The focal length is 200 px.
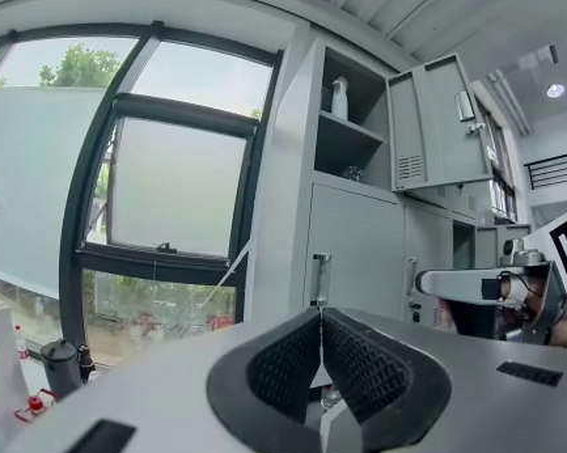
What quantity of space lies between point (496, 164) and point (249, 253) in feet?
16.157

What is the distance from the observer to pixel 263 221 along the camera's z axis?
71.8 cm

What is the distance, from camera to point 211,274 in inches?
40.21

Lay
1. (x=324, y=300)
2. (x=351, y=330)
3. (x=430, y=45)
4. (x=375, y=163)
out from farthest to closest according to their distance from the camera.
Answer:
(x=430, y=45) → (x=375, y=163) → (x=324, y=300) → (x=351, y=330)

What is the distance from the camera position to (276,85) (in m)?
1.103

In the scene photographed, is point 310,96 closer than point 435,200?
Yes

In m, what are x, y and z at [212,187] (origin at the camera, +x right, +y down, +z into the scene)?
(-0.414, -0.220, 1.135)

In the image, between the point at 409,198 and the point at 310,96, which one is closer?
the point at 310,96

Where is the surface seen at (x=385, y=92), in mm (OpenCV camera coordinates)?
(349, -483, 555)

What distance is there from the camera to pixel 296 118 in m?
0.501

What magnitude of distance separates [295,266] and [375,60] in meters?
1.739

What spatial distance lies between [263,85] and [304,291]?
1.399m

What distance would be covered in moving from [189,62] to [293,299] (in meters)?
1.606

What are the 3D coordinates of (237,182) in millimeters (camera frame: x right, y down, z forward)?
(-274, -257, 1162)

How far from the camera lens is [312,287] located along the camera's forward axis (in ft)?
1.292

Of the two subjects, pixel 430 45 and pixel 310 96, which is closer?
pixel 310 96

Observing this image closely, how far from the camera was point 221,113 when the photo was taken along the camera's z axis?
1073mm

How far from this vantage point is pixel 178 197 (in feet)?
3.601

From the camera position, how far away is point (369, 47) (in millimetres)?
1089

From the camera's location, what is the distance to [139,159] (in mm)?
1038

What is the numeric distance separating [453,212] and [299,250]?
64.8 centimetres

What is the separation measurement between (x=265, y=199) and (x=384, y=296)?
52.2cm

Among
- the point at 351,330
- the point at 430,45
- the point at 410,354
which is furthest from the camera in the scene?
the point at 430,45
